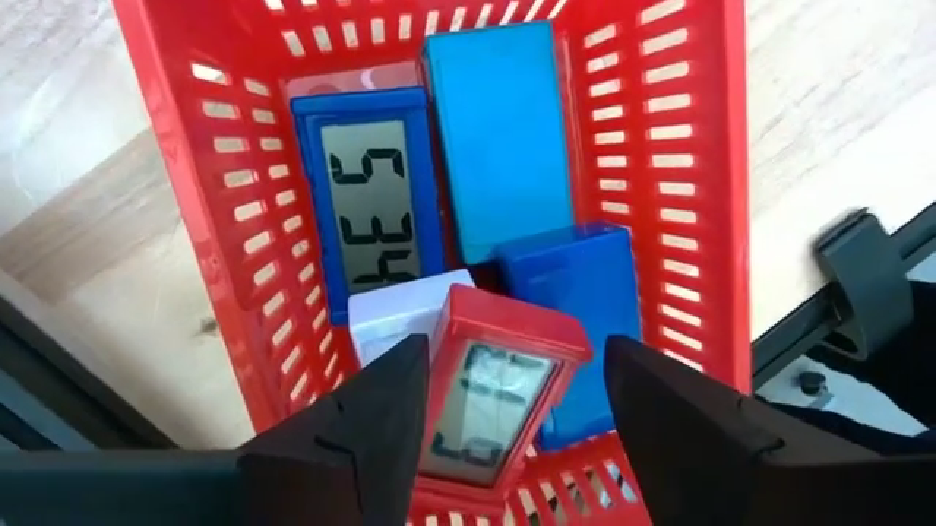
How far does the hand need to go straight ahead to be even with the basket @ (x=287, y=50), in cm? 5.2
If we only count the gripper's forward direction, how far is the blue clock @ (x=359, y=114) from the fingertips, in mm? 49
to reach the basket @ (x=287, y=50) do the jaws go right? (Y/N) N
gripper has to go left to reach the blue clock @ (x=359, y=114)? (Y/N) Y
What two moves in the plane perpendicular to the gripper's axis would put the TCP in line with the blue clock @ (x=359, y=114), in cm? left 4.3, up 5.0
